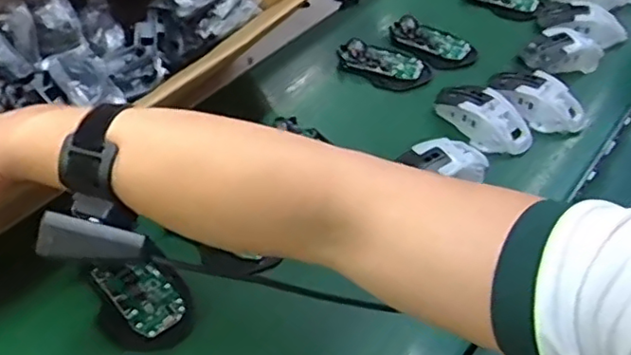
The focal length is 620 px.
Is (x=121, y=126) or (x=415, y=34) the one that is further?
(x=415, y=34)

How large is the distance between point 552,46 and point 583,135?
0.131 meters

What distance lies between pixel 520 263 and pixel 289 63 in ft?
2.054

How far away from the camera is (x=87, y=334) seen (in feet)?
1.758

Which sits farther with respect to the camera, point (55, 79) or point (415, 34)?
point (415, 34)

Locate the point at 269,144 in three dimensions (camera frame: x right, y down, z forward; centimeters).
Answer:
(-2.7, -1.9, 36.2)

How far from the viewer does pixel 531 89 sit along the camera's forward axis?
683 mm

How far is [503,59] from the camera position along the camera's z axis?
0.785 m

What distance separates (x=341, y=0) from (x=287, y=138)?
1.838 feet

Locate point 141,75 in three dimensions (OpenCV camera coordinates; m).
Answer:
(-0.172, -0.101, 0.614)

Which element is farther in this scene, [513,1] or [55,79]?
[513,1]

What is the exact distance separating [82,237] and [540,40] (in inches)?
23.41

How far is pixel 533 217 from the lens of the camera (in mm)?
324

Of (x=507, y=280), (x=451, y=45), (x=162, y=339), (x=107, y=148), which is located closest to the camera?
(x=507, y=280)

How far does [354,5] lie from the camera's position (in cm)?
87.7

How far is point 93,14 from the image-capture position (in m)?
0.602

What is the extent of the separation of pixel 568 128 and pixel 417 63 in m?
0.190

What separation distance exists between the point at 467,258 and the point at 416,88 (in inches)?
17.41

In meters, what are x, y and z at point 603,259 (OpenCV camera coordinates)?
(0.133, 0.038, 0.288)

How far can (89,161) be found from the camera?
0.378 meters

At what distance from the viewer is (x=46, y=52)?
22.24 inches

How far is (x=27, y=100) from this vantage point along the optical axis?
528 millimetres

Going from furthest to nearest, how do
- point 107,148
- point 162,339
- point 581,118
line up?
point 581,118 → point 162,339 → point 107,148
